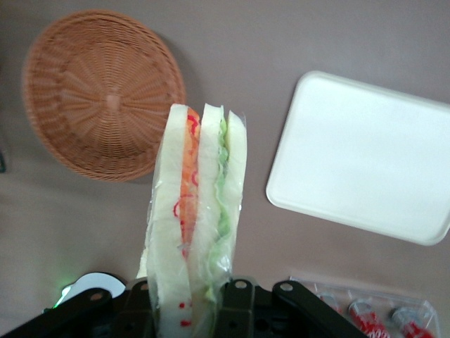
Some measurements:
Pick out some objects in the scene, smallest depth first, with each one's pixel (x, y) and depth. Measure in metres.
- brown wicker basket: [100, 88], 0.518 m
- white tray: [353, 153], 0.530 m
- red soda can: [408, 320], 0.589 m
- red soda can: [361, 313], 0.593 m
- red soda can: [328, 298], 0.606 m
- clear plastic container: [384, 305], 0.615 m

